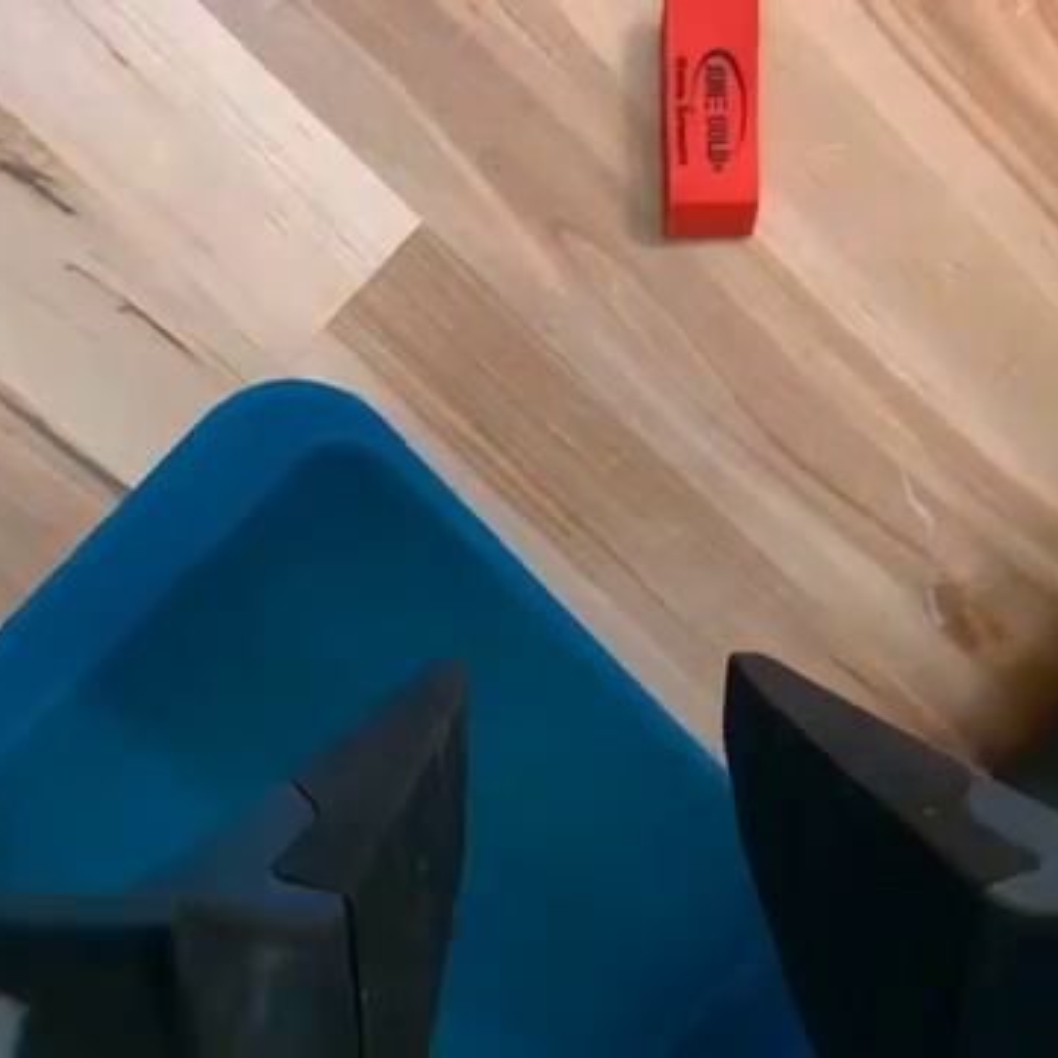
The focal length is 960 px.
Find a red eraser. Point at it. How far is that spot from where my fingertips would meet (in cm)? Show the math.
Where the fingertips would meet: at (610, 694), depth: about 10.9 cm
Red eraser: at (706, 192), depth: about 20.4 cm
Ahead = object depth - fingertip depth = 20.4 - 10.9 = 9.5 cm
Right of the fingertips: about 3.0 cm
Down from the fingertips: about -9.1 cm
Straight-line distance = sqrt(ahead^2 + right^2 + down^2) = sqrt(9.5^2 + 3.0^2 + (-9.1)^2) = 13.5 cm
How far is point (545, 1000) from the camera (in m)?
0.24
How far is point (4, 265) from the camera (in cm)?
20.4
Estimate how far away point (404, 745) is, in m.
0.08
